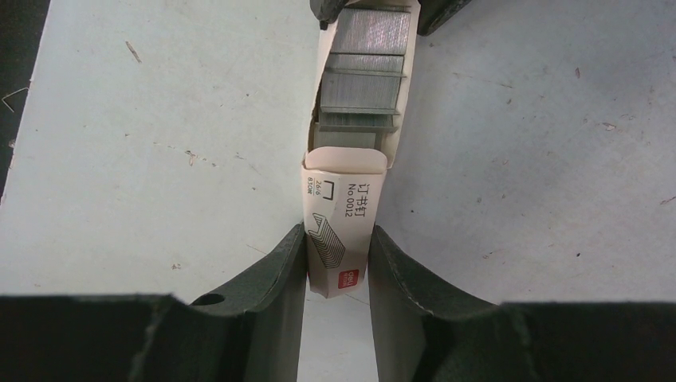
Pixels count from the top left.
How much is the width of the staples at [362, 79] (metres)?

0.012 m

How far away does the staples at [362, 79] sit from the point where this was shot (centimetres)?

10.9 cm

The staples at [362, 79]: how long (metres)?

0.025 m

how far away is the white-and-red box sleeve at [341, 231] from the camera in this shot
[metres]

0.126 m

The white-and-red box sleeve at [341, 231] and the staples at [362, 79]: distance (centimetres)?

5.3 cm

